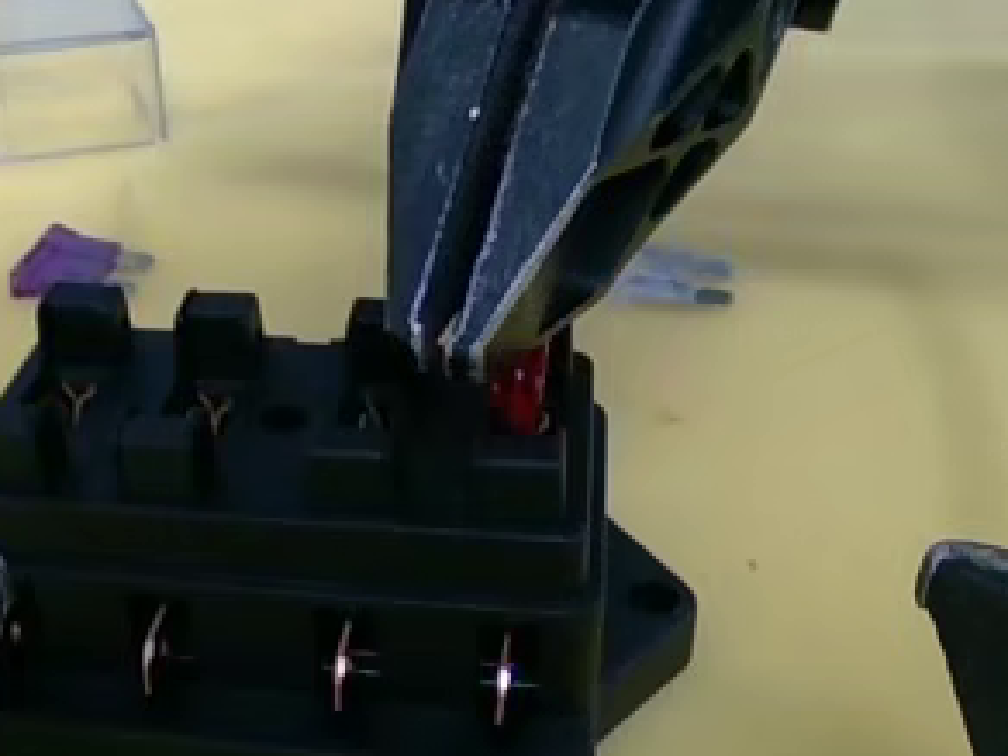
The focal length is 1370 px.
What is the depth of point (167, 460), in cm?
12.5
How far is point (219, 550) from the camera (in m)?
0.13
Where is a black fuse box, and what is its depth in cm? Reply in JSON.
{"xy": [312, 592], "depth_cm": 12.5}
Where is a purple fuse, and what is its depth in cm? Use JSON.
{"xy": [67, 257], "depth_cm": 22.1}
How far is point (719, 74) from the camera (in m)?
0.12
